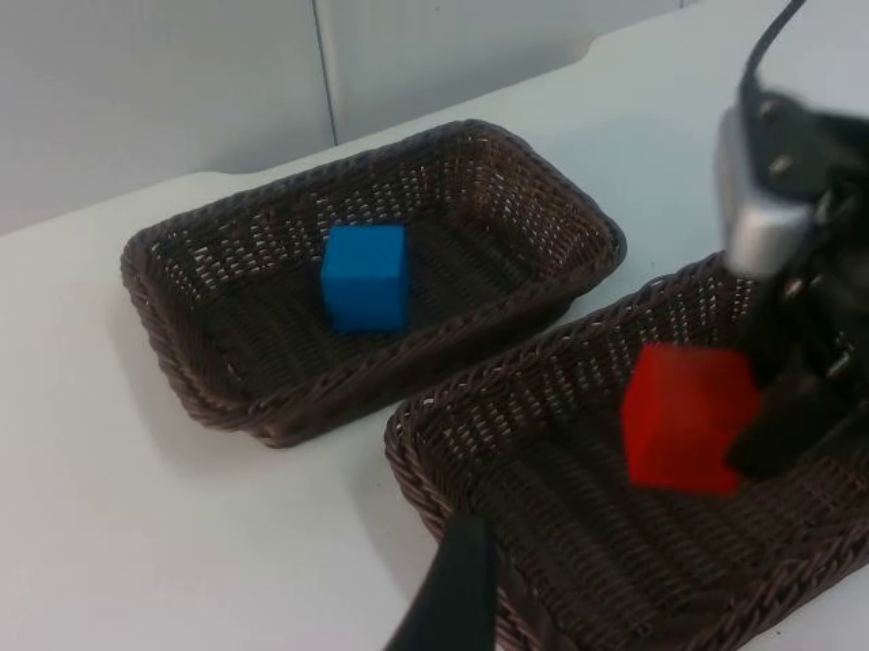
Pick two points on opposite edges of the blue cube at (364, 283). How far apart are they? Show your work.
Actual span ≈ 6.9 cm
Edges: (364, 227), (364, 331)
Span in the image = 331 − 227 = 104 px
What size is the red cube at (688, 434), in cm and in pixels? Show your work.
Actual span ≈ 6.8 cm
Edges: (684, 490), (695, 348)
Span in the image = √((695 − 684)² + (490 − 348)²) = 142 px
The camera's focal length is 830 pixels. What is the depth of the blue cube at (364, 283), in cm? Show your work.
Depth = focal length × actual span ÷ span in the image = 830 × 6.9 ÷ 104 = 55.1 cm
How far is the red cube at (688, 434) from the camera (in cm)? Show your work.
Depth = focal length × actual span ÷ span in the image = 830 × 6.8 ÷ 142 = 39.7 cm
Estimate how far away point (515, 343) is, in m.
0.55
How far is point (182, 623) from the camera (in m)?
0.44
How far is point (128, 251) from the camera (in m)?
0.54
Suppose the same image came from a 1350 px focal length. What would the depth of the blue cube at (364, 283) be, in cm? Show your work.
Depth = focal length × actual span ÷ span in the image = 1350 × 6.9 ÷ 104 = 89.6 cm
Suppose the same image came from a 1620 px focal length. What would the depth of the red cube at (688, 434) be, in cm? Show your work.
Depth = focal length × actual span ÷ span in the image = 1620 × 6.8 ÷ 142 = 77.6 cm
